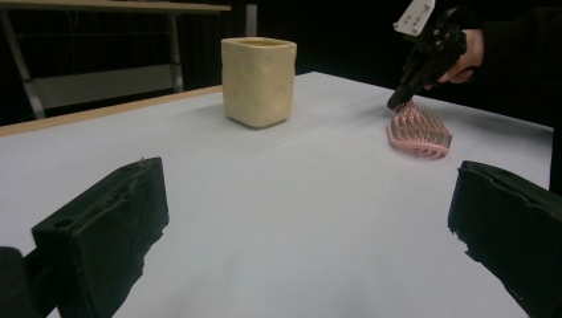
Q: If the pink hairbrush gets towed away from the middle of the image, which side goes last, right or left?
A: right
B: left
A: B: left
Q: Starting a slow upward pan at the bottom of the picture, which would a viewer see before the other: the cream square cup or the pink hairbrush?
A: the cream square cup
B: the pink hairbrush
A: B: the pink hairbrush
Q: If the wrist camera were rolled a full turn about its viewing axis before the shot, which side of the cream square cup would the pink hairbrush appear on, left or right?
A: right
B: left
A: A: right
